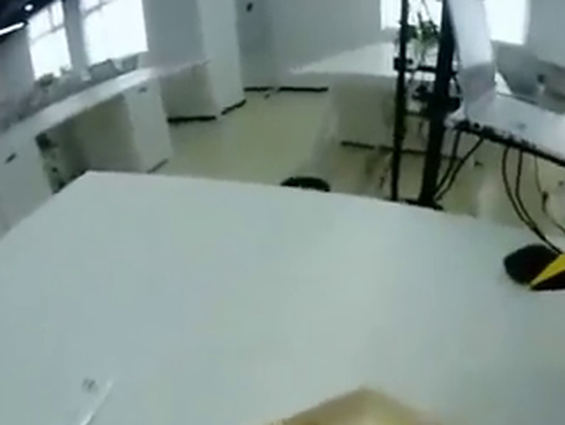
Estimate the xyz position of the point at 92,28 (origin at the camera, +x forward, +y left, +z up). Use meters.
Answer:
(4.498, 2.849, 2.818)

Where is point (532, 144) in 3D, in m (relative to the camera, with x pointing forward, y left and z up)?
(0.503, -0.398, 0.131)

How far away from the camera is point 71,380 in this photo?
0.363 m

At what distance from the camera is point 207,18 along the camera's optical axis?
3.628 meters

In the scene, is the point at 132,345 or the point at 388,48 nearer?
the point at 132,345

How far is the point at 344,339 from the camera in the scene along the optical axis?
0.381 meters

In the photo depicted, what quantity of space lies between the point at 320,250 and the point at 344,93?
2.135 metres

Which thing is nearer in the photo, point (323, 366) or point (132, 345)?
point (323, 366)

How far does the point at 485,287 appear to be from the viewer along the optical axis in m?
0.425

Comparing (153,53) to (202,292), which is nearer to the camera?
(202,292)

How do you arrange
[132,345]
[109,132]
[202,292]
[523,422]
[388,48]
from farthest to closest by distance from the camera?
[388,48] → [109,132] → [202,292] → [132,345] → [523,422]

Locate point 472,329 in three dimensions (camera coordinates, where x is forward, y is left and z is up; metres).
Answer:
(0.369, -0.217, -0.128)

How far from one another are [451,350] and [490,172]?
2.555 metres

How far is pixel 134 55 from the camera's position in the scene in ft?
14.783

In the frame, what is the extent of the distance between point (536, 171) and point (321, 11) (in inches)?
120.01

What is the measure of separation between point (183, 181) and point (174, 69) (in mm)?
2793

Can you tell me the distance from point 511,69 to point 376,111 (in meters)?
2.272

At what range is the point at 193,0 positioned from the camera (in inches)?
136.57

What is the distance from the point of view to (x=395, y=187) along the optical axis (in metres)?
1.771

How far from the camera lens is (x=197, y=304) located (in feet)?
1.494

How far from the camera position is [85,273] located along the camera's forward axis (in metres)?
0.547

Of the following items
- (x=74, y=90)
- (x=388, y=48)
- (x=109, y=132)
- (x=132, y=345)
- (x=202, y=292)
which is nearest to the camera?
(x=132, y=345)

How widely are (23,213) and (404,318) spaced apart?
224.9 cm
